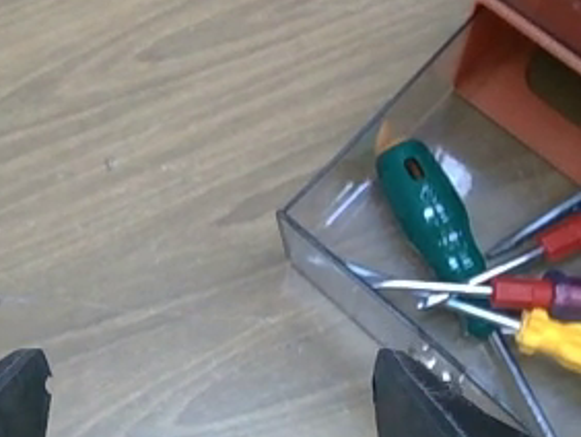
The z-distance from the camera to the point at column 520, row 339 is 30.9 centimetres.
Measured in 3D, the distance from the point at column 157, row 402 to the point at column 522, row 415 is 15.2 centimetres.
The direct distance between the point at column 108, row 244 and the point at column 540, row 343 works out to 18.9 centimetres.
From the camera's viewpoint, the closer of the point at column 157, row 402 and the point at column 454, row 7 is the point at column 157, row 402.
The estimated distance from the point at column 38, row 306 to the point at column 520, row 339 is 20.5 centimetres.
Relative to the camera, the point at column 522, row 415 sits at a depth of 33.4 centimetres.
